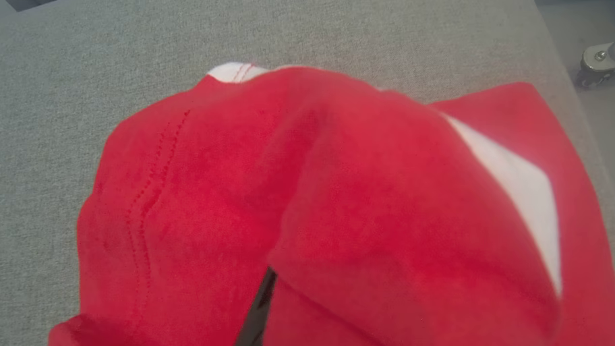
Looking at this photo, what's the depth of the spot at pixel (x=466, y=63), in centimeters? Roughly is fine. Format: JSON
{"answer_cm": 19}
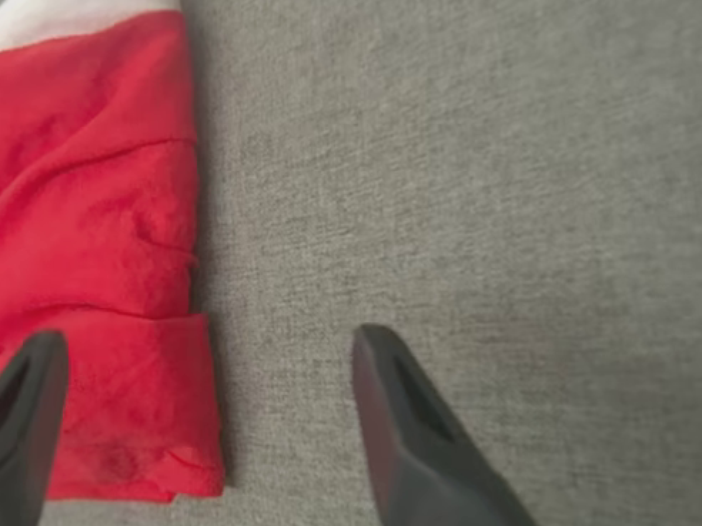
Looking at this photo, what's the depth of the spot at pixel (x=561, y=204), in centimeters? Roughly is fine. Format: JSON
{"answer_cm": 12}
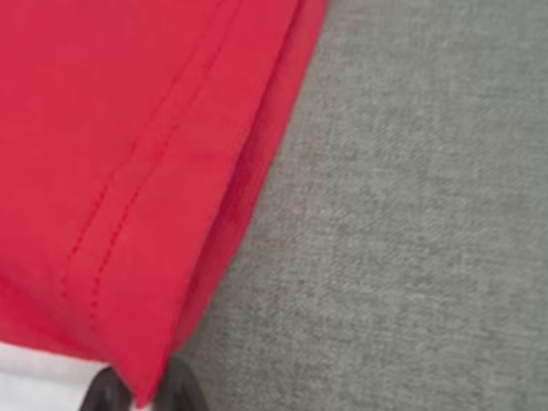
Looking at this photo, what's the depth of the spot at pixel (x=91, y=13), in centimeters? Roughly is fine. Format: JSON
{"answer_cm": 17}
